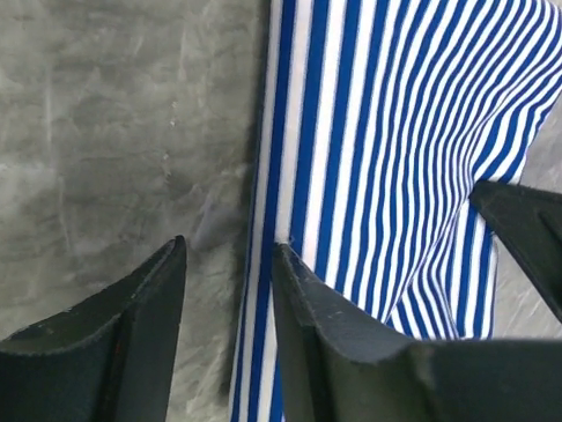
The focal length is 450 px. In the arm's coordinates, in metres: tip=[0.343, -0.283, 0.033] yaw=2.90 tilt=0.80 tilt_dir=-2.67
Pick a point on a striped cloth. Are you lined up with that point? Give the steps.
Striped cloth: at (418, 72)
Going straight down, the gripper lands at: (197, 230)
Error right in the picture ≈ 0.094 m
Error up in the picture ≈ 0.051 m
Picture right, in the arm's axes = (cos(yaw), sin(yaw)) = (cos(2.90), sin(2.90)) = (-0.971, 0.239)
Picture up, in the arm's axes = (-sin(yaw), cos(yaw)) = (-0.239, -0.971)
Move = error right × picture right + error up × picture up = 0.094 × (-0.971, 0.239) + 0.051 × (-0.239, -0.971) = (-0.103, -0.027) m
Goal = tip + move = (0.343, -0.283) + (-0.103, -0.027) = (0.240, -0.310) m
Length of the move = √((-0.103)² + (-0.027)²) = 0.106 m
Lined up (within 0.02 m)? 0.106 ≥ 0.02, so no
